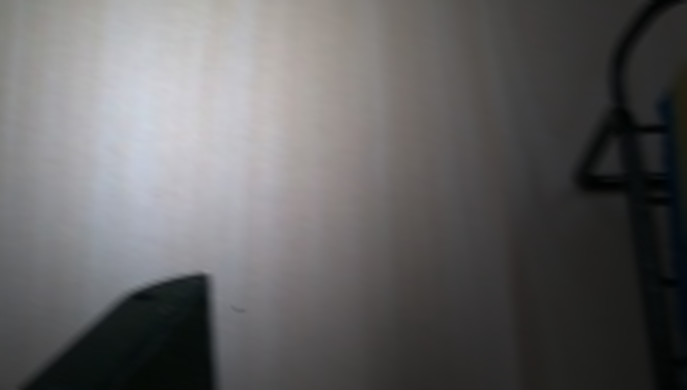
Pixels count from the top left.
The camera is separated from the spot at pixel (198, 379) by 74 mm.
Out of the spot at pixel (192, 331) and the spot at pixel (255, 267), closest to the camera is the spot at pixel (192, 331).
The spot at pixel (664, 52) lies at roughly 189 mm from the camera.
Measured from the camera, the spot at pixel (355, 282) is 172 mm away.
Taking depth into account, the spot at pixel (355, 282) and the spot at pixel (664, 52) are 112 mm apart.
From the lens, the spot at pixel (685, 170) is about 128 mm away.
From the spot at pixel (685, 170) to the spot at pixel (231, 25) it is 134 mm.
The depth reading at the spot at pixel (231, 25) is 203 mm.
